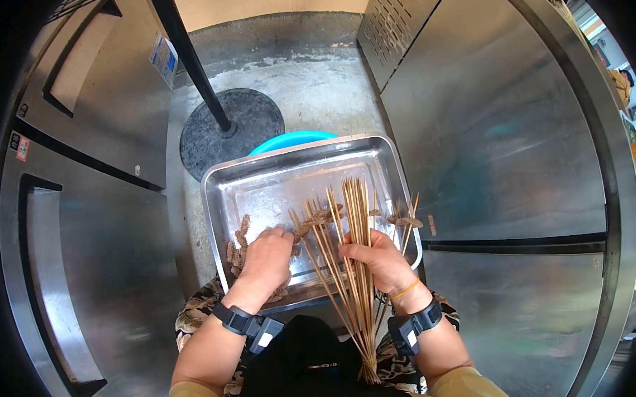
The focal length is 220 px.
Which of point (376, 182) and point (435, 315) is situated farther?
point (376, 182)

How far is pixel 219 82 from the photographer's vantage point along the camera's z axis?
81.0 cm

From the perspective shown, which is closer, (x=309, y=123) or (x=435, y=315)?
(x=435, y=315)

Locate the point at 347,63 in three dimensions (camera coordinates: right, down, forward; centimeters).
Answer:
(13.9, -66.4, 92.6)

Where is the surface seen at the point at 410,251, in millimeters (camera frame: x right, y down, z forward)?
(191, 109, 417)

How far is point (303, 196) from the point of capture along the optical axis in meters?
0.432

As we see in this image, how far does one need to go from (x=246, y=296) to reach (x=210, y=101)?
0.538m

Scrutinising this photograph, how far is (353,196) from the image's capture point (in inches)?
12.23

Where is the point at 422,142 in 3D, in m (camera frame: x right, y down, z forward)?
(0.300, -0.165, 0.570)

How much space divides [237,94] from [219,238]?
645 mm

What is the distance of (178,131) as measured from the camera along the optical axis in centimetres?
74.3

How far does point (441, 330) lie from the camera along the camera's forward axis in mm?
241

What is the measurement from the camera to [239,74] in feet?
2.757

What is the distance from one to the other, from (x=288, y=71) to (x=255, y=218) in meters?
0.759

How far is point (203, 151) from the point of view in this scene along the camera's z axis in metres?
0.717

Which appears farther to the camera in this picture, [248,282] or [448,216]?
[448,216]

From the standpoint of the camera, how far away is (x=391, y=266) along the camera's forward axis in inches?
10.73

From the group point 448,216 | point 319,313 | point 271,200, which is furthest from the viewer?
point 319,313

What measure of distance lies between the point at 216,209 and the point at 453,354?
47.8 centimetres

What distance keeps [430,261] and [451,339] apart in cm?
46.6

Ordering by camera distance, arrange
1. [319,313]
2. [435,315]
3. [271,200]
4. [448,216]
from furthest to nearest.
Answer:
1. [319,313]
2. [448,216]
3. [271,200]
4. [435,315]

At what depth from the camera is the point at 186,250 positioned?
2.230 ft

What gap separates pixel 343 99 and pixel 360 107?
8.3 cm
